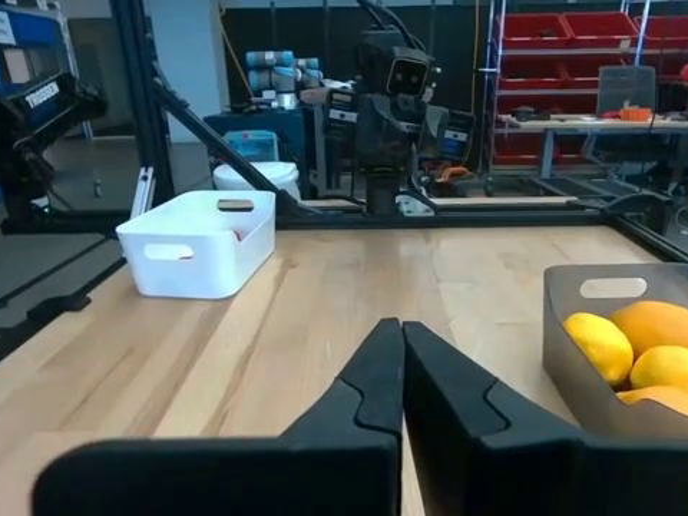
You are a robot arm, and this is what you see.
(1) I want to know how far point (37,29) is from the camera.
a: 657 centimetres b: 351 centimetres
Solution: b
(2) Range to point (99,273)?
a: 62 centimetres b: 30 centimetres
Solution: a
(3) From the camera, how far is point (85,59)?
a: 1004 centimetres b: 378 centimetres c: 616 centimetres
Solution: b
(4) How far is point (99,273) from point (687,215)?
a: 397 centimetres b: 864 centimetres
Solution: a
(5) Okay, point (687,215) versus point (641,271): which one's closer to the camera?
a: point (687,215) b: point (641,271)
Solution: b
